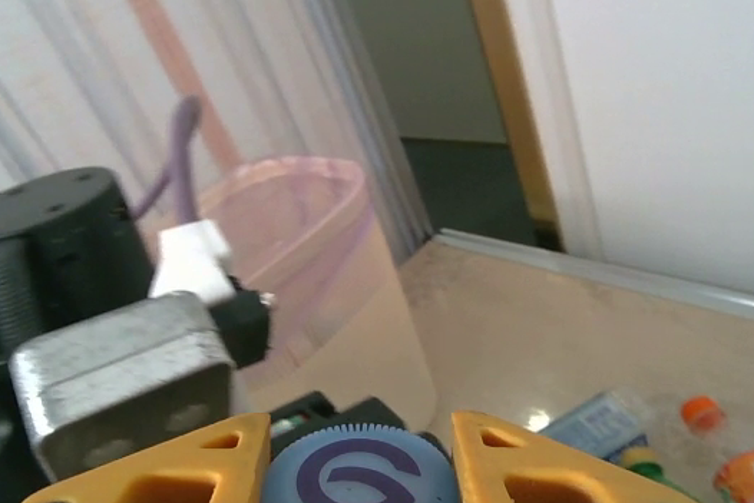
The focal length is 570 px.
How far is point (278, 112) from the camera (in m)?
0.828
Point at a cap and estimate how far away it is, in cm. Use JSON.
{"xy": [701, 413], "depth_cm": 48.6}
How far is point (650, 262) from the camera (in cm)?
78.9
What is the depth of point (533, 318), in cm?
71.7
